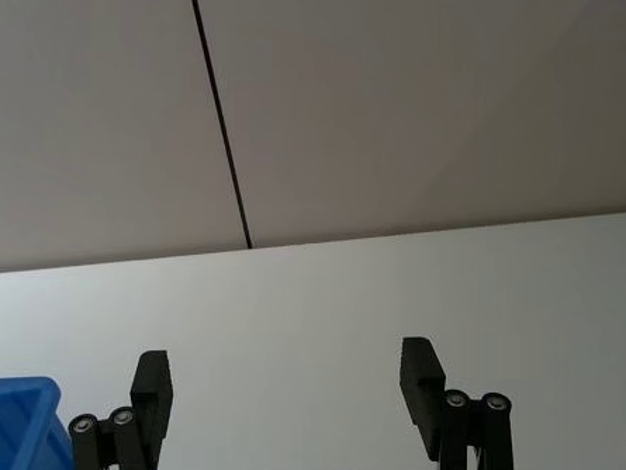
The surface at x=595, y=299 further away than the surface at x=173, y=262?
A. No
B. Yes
A

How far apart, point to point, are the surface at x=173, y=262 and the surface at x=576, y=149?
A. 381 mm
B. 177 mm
A

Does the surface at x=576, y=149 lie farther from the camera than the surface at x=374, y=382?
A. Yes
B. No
A

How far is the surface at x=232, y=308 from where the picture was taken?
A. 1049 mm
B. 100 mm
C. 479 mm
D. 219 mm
C

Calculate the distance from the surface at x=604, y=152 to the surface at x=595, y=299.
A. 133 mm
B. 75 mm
A

